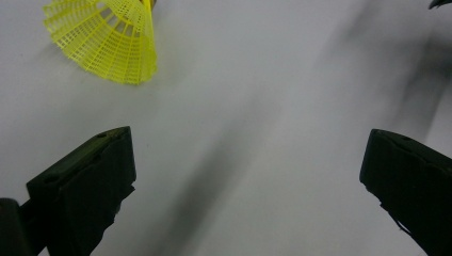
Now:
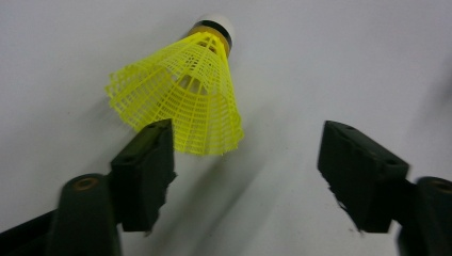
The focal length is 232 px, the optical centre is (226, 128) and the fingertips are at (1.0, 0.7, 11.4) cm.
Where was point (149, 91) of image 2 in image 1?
[88, 33]
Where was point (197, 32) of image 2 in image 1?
out of view
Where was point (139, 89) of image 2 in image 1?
[77, 29]
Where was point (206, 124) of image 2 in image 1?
[139, 60]
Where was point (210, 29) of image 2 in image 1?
out of view
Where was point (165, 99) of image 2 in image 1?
[104, 41]
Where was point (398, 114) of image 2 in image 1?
[309, 48]
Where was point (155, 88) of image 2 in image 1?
[93, 30]
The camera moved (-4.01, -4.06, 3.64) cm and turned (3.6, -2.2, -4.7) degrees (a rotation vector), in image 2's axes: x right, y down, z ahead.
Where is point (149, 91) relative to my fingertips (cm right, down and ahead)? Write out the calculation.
Match in image 1: (88, 33)
Lens distortion: small
Without the rotation = (88, 33) rotated by (-3.6, 2.2, 4.7) degrees = (110, 41)
Disparity in y = 41 − 91 = -50 px
Pixels from centre = 41 − 128 = -87 px
Depth = (focal length × move down − pixels from centre × move ahead) ÷ disparity = (232 × (-4.06) − (-87) × 3.64) ÷ (-50) = (-941.92 − (-316.68)) ÷ (-50) = -625.24 ÷ (-50) = 12.5 cm
Right of the camera = (x − centre x) × depth ÷ focal length = (149 − 226) × 12.5 ÷ 232 = -4.1 cm
Down from the camera = (y − centre y) × depth ÷ focal length = (91 − 128) × 12.5 ÷ 232 = -2.0 cm
From the fingertips = (right, down, depth) − fingertips = (-4.1, -2.0, 12.5) − (1.0, 0.7, 11.4) = (-5.1, -2.7, 1.1) cm
Would closing now pinch that exact spot? no
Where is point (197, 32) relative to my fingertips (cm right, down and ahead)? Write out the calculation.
Match in image 1: out of view, so can't triangulate
Depth by eye ≈ 12.0 cm
Right of the camera = (x − centre x) × depth ÷ focal length = (197 − 226) × 12.0 ÷ 232 = -1.5 cm
Down from the camera = (y − centre y) × depth ÷ focal length = (32 − 128) × 12.0 ÷ 232 = -5.0 cm
From the fingertips = (right, down, depth) − fingertips = (-1.5, -5.0, 12.0) − (1.0, 0.7, 11.4) = (-2.5, -5.7, 0.6) cm
Would closing now pinch that exact spot? no
